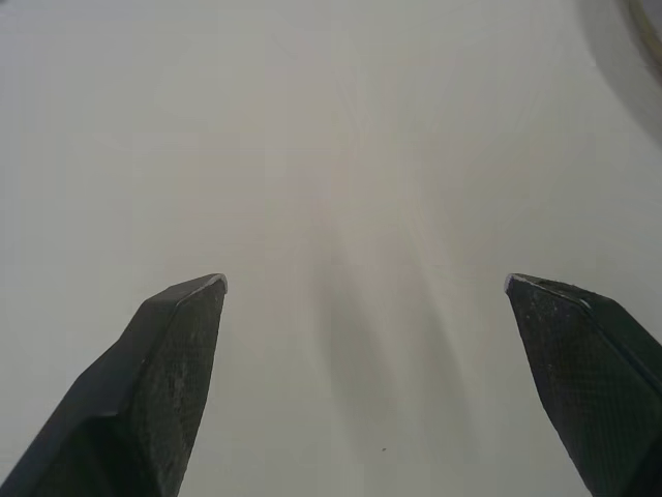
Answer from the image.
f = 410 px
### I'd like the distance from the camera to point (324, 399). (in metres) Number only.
0.151

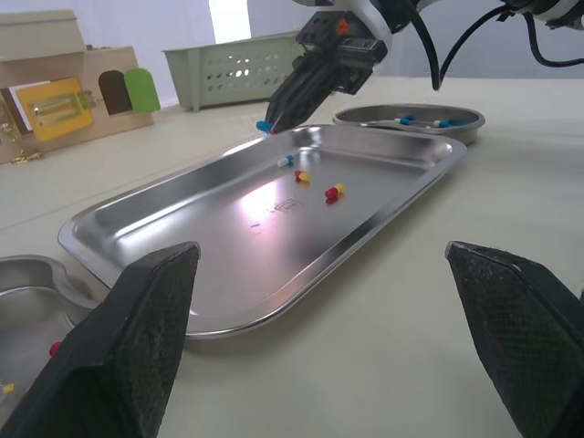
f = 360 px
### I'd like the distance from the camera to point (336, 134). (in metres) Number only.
0.407

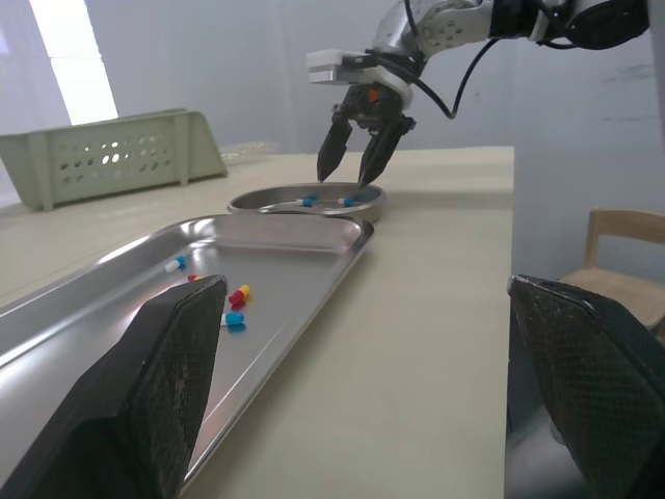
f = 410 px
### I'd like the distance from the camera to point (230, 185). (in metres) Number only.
0.633

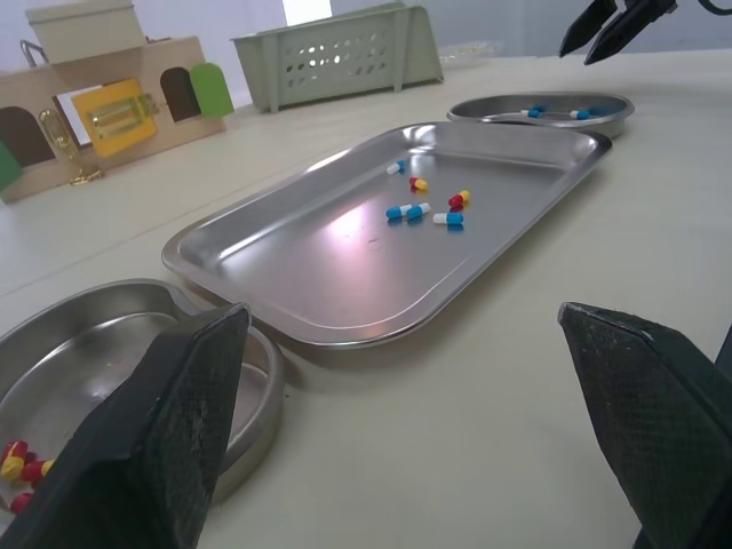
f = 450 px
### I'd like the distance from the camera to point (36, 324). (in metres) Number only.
0.234

